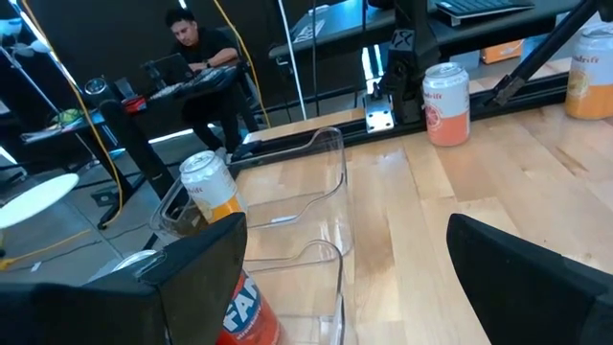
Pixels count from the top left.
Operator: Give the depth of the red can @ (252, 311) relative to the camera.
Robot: About 27.5 cm
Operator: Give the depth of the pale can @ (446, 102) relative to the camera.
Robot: About 46.6 cm
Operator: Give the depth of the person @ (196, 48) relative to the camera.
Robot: About 251.5 cm
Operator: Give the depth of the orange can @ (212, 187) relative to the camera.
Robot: About 43.9 cm
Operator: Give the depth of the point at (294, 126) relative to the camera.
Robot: About 77.0 cm
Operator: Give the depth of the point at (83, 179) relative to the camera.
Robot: About 332.6 cm
